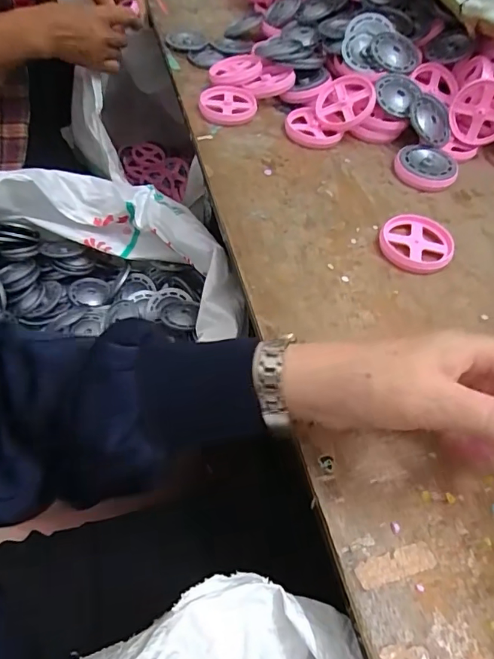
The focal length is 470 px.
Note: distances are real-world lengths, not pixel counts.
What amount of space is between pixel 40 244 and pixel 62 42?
0.855 ft

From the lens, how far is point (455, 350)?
0.245 meters

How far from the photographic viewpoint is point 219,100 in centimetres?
54.1

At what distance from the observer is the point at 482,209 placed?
0.475m

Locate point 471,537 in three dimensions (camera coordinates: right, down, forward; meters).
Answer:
(0.135, 0.125, 0.282)

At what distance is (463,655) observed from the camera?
0.246 meters

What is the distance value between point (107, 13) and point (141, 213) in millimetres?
275

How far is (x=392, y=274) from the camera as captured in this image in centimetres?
40.9

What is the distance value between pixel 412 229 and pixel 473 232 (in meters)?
0.064

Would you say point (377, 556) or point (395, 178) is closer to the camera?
point (377, 556)

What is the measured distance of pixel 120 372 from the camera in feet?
0.890

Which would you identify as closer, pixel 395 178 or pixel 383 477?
pixel 383 477

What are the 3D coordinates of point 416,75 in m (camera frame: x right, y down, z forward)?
(0.198, -0.297, 0.551)

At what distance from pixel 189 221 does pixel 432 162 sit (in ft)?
0.883

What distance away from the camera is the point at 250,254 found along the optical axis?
0.409 m

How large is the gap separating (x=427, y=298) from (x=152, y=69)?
23.72 inches

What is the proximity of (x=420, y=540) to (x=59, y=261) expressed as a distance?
53.4 cm

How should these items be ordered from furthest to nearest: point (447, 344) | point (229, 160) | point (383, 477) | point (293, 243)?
1. point (229, 160)
2. point (293, 243)
3. point (383, 477)
4. point (447, 344)

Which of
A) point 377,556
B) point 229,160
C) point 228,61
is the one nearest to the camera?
point 377,556

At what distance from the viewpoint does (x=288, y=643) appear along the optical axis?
295mm

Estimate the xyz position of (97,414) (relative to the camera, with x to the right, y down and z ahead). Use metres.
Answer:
(-0.087, 0.049, 0.273)

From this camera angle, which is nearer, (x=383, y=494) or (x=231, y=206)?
(x=383, y=494)

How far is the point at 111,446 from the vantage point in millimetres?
270
